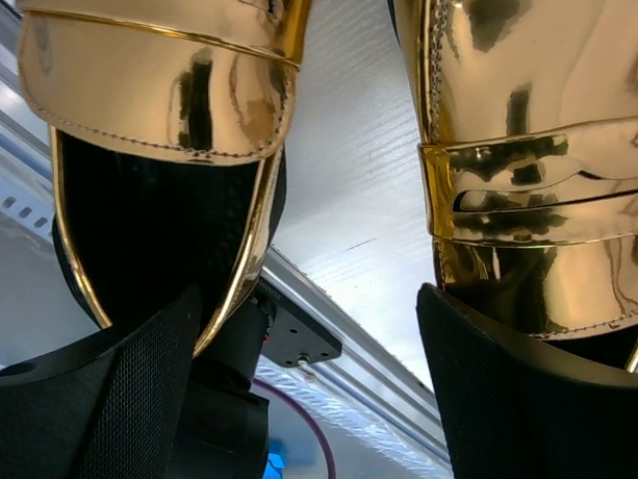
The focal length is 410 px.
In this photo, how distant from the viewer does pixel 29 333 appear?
432mm

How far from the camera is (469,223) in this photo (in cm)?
11.7

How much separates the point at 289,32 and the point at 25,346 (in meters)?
0.52

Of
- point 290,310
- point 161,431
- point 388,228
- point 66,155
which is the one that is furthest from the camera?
point 290,310

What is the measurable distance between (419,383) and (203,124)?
1.150 feet

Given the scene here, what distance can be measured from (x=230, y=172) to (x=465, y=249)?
73mm

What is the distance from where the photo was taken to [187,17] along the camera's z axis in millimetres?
83

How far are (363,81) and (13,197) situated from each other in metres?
0.24

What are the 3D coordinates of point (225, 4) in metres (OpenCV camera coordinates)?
(-0.020, -0.049, 0.085)

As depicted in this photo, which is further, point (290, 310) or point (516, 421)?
point (290, 310)

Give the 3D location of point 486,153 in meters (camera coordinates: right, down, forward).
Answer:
(0.044, -0.023, 0.108)

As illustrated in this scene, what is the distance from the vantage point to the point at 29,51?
0.10 meters

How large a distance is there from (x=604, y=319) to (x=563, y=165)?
0.04 meters

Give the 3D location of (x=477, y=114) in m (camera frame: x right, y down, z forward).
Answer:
(0.041, -0.032, 0.105)

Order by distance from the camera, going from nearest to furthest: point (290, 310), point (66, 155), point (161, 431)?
1. point (161, 431)
2. point (66, 155)
3. point (290, 310)

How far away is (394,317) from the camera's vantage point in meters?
0.30

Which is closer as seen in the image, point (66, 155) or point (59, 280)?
point (66, 155)

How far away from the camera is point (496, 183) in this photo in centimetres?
10.9

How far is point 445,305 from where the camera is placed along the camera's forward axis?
11.5cm

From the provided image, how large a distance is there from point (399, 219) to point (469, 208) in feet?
0.38

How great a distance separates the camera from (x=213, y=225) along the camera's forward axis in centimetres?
12.8

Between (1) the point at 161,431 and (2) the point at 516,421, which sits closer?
(2) the point at 516,421

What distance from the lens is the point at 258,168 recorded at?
0.368 ft
